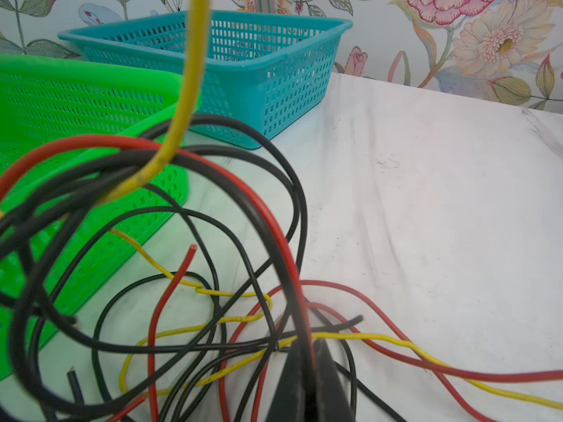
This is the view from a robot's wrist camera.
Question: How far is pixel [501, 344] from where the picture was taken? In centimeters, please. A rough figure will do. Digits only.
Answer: 15

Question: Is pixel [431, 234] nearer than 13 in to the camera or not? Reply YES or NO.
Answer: YES

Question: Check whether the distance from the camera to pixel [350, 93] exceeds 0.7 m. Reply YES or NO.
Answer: NO

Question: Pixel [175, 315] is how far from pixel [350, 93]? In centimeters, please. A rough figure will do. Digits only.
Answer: 42

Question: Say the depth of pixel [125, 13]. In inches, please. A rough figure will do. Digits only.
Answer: 18

